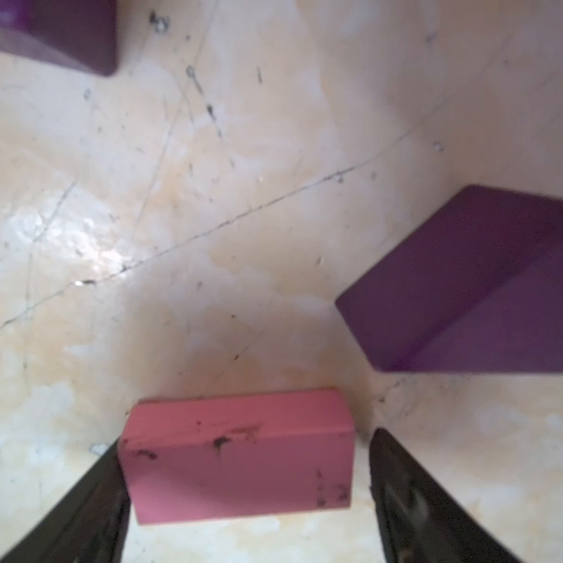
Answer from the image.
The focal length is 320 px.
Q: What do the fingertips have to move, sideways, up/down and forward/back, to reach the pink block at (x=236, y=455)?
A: Left by 0.3 centimetres / up by 1.7 centimetres / back by 1.1 centimetres
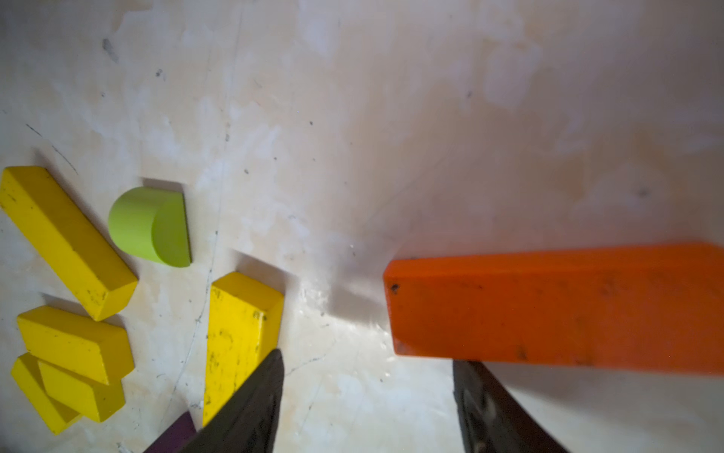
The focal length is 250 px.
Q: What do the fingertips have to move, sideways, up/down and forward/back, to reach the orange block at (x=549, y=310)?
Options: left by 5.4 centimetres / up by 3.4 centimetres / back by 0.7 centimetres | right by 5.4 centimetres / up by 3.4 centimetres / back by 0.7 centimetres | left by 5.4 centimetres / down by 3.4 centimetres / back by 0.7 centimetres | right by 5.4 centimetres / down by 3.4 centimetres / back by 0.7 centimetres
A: right by 5.4 centimetres / up by 3.4 centimetres / back by 0.7 centimetres
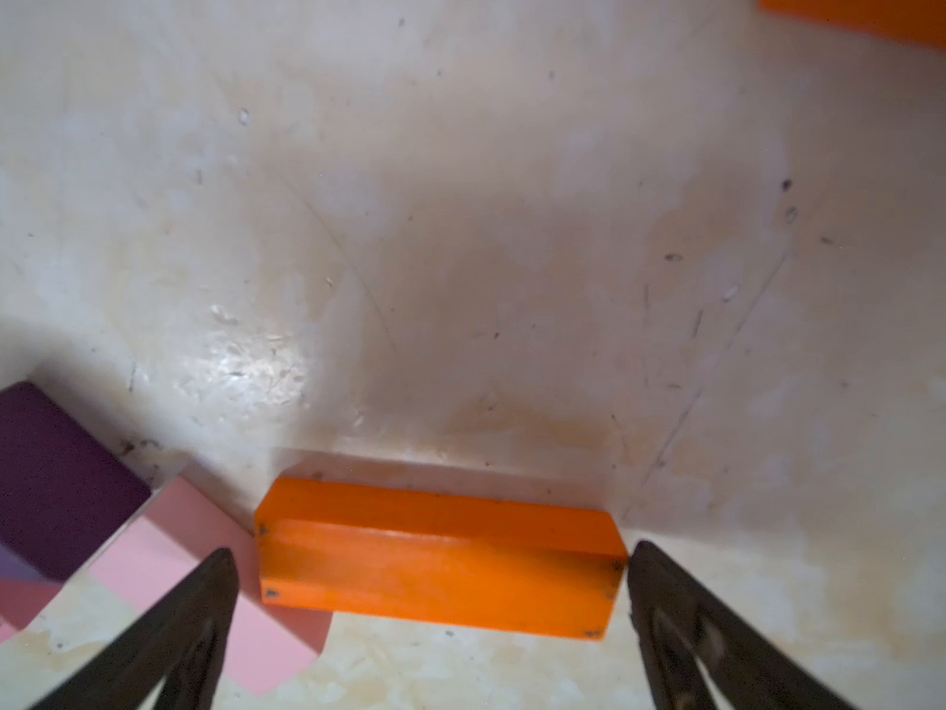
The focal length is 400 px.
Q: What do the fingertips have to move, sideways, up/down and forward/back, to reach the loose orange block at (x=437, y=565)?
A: Right by 0.3 centimetres / up by 0.2 centimetres / forward by 0.2 centimetres
